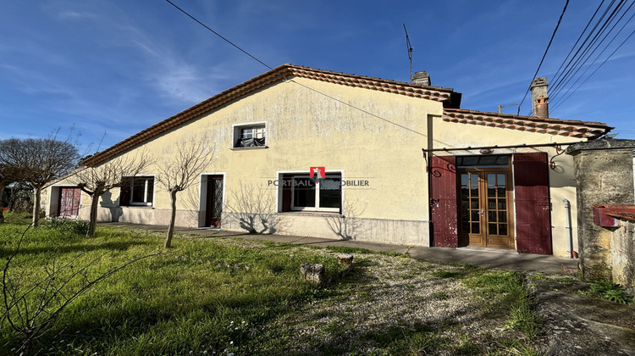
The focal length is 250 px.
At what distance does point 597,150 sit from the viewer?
3750 millimetres

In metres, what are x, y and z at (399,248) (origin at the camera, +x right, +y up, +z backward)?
(2.19, -1.89, -6.81)

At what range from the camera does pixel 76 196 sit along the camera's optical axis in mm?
13750

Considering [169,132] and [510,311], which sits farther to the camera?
[169,132]

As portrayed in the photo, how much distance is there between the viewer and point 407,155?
293 inches

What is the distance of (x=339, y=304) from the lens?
337cm

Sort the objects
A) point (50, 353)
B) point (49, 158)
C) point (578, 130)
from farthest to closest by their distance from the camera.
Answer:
1. point (49, 158)
2. point (578, 130)
3. point (50, 353)

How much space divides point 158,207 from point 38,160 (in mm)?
4044

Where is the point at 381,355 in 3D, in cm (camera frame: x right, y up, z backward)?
(58, -161, -230)

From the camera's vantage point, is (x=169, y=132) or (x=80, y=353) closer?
(x=80, y=353)

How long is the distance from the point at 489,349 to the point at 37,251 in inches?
327

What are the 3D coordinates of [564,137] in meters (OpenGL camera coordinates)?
(5.87, 0.96, -6.04)

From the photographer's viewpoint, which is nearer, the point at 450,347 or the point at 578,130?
the point at 450,347

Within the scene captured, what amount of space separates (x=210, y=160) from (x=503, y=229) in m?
10.3

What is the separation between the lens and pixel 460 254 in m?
6.15

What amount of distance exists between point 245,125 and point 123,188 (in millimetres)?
7089

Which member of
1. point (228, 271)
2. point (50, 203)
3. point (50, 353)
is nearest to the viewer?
point (50, 353)

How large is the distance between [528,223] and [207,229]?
10300 mm

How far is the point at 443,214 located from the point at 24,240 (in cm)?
1083

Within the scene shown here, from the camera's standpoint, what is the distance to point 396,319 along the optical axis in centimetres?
299

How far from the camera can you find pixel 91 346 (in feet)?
7.65

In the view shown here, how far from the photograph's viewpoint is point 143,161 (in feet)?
36.1

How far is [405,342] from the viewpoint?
2.47 metres
